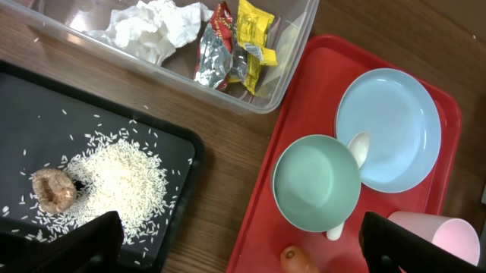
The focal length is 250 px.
- What distance lies between the black tray at (38, 127) and the tips of the gripper?
- The separation between the fingertips and the black tray at (38, 127) measures 0.304 metres.
- wrist view, how much up or down to line the jaws with the tissue at (156, 26)?
- For the arm to point straight at the tissue at (156, 26), its up/down shift in the gripper's own frame is 0.063 metres up.
- Tell me how much farther the gripper must advance to line up with the tissue at (156, 26).
- Projected onto the approach axis, the distance from the fingertips to the tissue at (156, 26) comes to 0.219 metres.
- Can you confirm the tissue at (156, 26) lies to the right of the end effector?
- no
